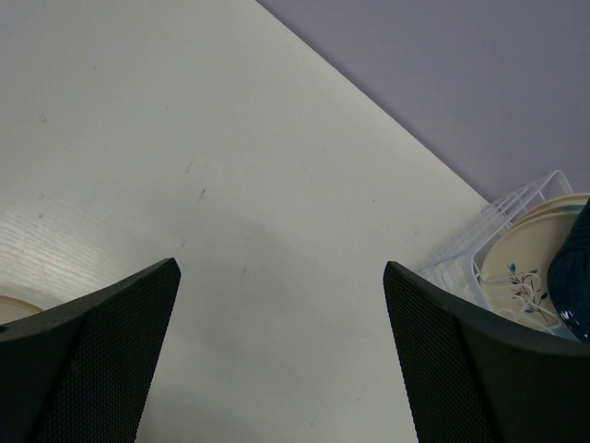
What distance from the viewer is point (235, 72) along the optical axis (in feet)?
1.322

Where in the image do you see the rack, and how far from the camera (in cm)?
[479, 232], 57.0 cm

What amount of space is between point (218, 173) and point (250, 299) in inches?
5.04

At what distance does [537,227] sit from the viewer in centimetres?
46.2

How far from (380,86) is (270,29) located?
170 mm

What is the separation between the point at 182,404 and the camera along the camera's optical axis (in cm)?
29.4

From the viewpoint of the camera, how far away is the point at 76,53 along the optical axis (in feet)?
1.046

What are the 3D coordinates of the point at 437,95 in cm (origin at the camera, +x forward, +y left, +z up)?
(49.4, -19.8, 17.7)

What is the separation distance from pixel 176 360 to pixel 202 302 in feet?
0.171

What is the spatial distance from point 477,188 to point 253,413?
0.505 metres

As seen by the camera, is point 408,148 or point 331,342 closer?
point 331,342

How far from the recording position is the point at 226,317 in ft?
1.087

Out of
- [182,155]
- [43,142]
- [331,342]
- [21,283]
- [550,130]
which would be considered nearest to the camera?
[21,283]

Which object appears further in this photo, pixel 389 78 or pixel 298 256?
pixel 389 78

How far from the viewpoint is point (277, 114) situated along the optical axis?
42.0 cm

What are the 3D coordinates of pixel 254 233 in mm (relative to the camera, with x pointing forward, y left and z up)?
(367, 39, -9)

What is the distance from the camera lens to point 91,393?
0.288ft

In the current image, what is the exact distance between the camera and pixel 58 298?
269mm

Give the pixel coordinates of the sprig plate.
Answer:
(525, 278)
